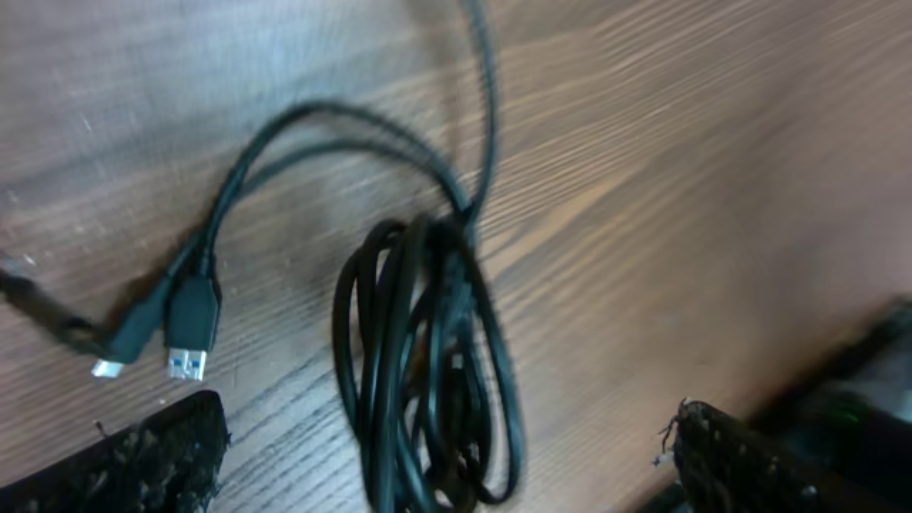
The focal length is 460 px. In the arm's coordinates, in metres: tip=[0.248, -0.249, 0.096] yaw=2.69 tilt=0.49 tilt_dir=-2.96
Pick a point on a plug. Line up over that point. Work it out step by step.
Plug: pixel (194, 308)
Going straight down, the gripper lands at: (400, 354)
Offset right in the image ≈ -0.058 m
Offset up in the image ≈ 0.002 m
Image right, in the arm's axes = (cos(yaw), sin(yaw)) = (cos(2.69), sin(2.69)) = (-0.900, 0.436)
Image up, in the arm's axes = (-sin(yaw), cos(yaw)) = (-0.436, -0.900)
Move = offset right × image right + offset up × image up = -0.058 × (-0.900, 0.436) + 0.002 × (-0.436, -0.900) = (0.051, -0.027) m
Goal = tip + move = (0.248, -0.249) + (0.051, -0.027) = (0.299, -0.276) m
Length of the move = √(0.051² + (-0.027)²) = 0.058 m
Lined up before the move (within 0.02 m)? 0.058 ≥ 0.02, so no
